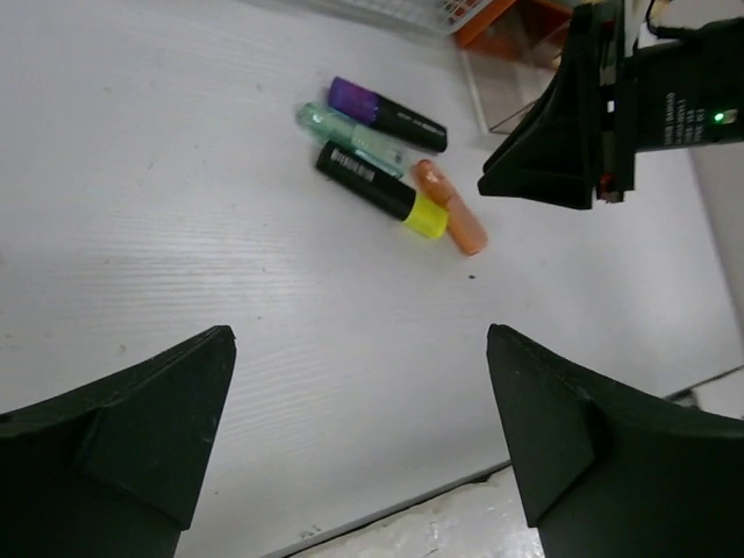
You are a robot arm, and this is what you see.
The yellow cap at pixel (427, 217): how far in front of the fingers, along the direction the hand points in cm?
About 16.6 centimetres along the axis.
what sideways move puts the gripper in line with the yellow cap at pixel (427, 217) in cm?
Looks like 4.4 centimetres to the right.
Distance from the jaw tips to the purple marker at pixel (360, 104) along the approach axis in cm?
Approx. 22.0 centimetres.
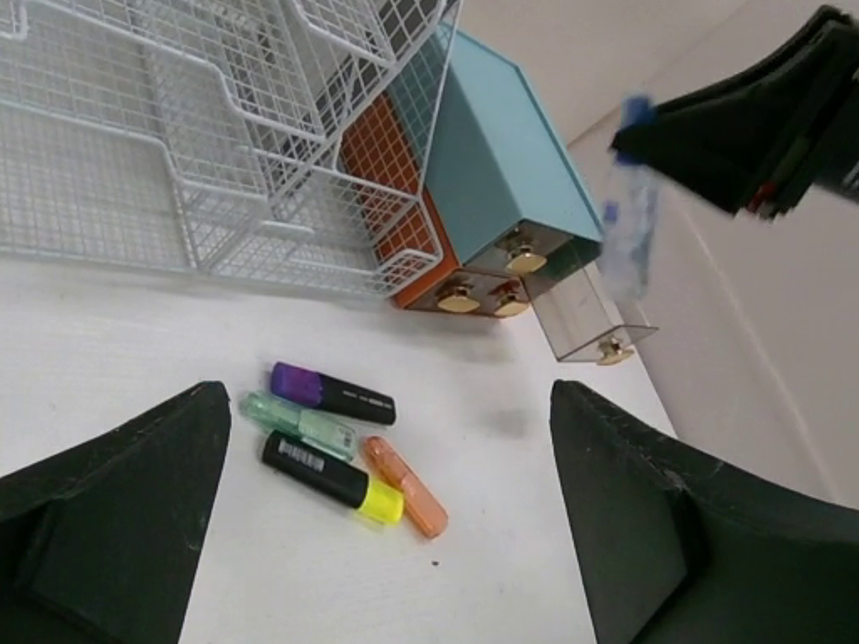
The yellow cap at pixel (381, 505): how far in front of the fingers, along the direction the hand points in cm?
About 10.1 centimetres along the axis.
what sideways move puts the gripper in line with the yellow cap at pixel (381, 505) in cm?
Looks like 1.3 centimetres to the left.
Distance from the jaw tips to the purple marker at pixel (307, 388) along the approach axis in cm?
Approx. 16.6 centimetres.
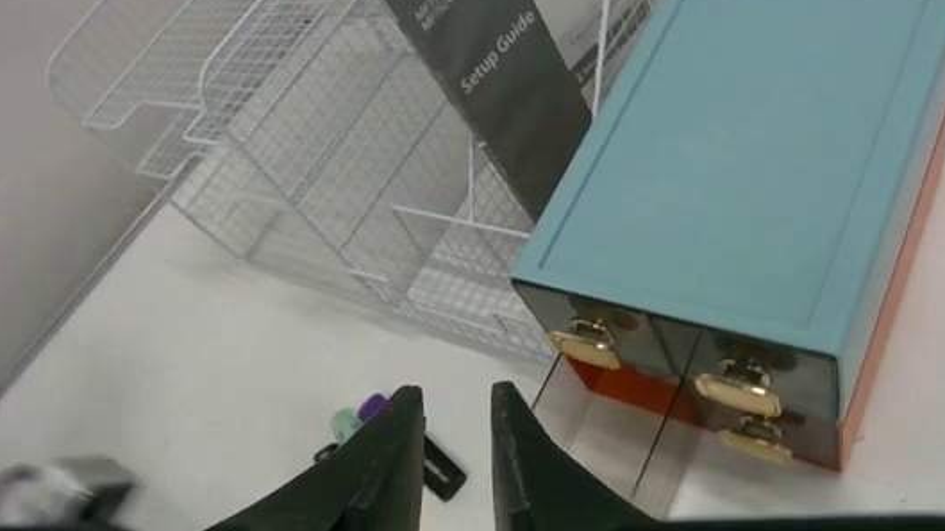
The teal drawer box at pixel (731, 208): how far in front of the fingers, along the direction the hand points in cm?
About 17.1 centimetres along the axis.
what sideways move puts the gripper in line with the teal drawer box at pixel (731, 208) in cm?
Looks like 12.5 centimetres to the right.
